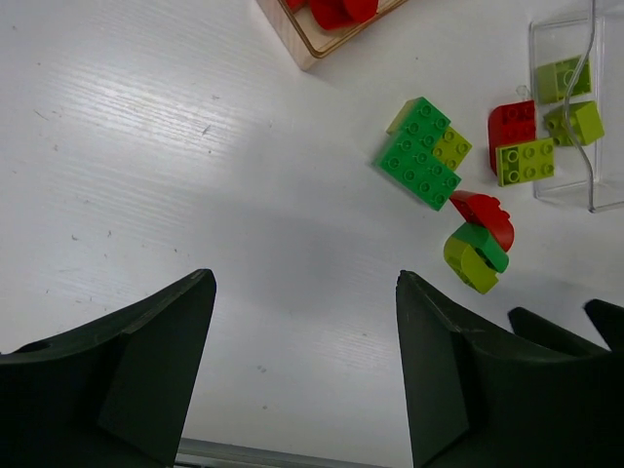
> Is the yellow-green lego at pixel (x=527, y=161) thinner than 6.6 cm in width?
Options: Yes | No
Yes
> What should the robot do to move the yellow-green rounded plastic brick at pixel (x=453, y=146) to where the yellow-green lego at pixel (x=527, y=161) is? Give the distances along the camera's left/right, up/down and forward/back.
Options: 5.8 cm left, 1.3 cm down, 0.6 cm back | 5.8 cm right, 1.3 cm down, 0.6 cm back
5.8 cm right, 1.3 cm down, 0.6 cm back
